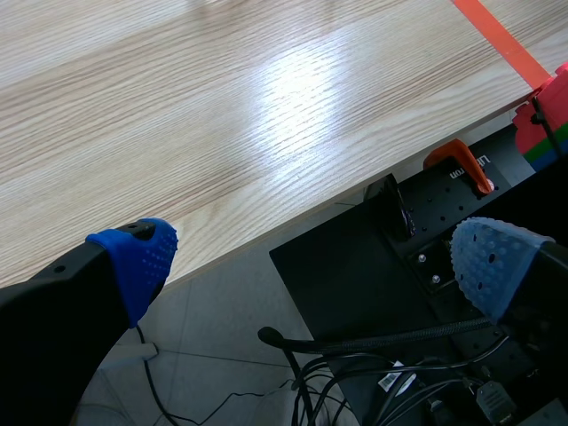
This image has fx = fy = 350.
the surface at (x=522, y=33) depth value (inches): 11
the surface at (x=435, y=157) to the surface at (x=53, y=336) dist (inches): 20
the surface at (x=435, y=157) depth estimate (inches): 20
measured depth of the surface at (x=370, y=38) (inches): 11
